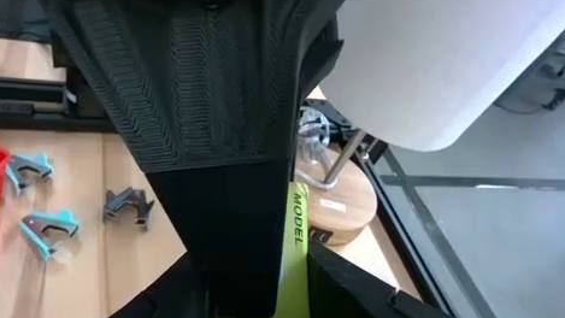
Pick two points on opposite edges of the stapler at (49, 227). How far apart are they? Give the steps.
True span ≈ 4.5 cm
Edges: (31, 241), (71, 212)
Apparent span = sqrt((71 - 31)^2 + (241 - 212)^2) = 49 px
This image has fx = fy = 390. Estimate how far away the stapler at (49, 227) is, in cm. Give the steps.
Distance from the camera = focal length * true span / apparent span = 390 * 4.5 / 49 = 35.8 cm
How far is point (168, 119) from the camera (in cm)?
7.3
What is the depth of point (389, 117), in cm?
33.0
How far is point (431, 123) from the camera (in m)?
0.326
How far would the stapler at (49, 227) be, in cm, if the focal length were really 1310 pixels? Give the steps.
Distance from the camera = focal length * true span / apparent span = 1310 * 4.5 / 49 = 120.3 cm
